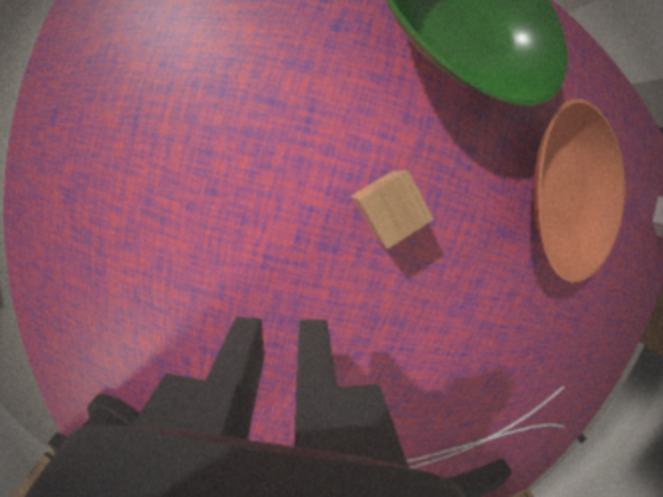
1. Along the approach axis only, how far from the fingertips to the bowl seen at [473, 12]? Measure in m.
0.048 m.
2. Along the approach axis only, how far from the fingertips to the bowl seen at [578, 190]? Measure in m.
0.047 m.
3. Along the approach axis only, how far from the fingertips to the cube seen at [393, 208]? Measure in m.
0.027 m.
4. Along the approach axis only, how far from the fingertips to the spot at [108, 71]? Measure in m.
0.058 m.
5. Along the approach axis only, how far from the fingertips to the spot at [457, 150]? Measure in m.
0.054 m.
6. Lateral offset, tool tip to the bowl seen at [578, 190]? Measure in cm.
Right 23.6 cm.
